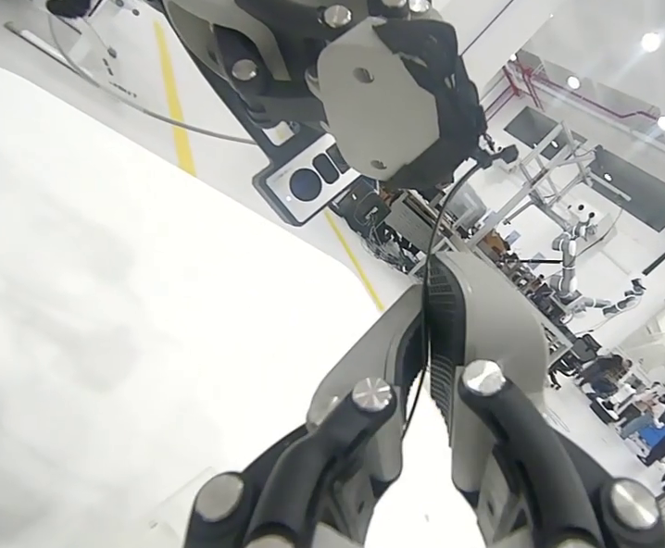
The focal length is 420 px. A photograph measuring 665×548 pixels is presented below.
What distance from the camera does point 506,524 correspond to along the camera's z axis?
70mm

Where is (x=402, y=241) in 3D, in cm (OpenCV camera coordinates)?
(73.6, -32.3, 407.8)

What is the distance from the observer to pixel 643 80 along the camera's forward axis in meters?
4.970

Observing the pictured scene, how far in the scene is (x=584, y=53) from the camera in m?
5.574

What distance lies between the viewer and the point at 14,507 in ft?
0.765

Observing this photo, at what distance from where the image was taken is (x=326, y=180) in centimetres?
25.1

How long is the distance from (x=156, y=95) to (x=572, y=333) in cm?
423.6

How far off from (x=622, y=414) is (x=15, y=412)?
603.7 centimetres

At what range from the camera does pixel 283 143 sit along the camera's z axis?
0.246m

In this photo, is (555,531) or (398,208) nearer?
(555,531)

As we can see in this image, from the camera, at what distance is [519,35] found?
433.9 cm

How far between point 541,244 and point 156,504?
4.498m

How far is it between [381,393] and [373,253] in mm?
4027

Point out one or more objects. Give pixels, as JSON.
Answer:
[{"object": "zip tie", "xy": [431, 237]}]

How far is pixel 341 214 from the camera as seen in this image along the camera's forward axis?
4117 mm

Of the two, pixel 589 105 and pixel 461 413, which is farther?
pixel 589 105

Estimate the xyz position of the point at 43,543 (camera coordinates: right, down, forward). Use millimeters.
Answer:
(-129, 127, 227)

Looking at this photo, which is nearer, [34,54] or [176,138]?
[34,54]
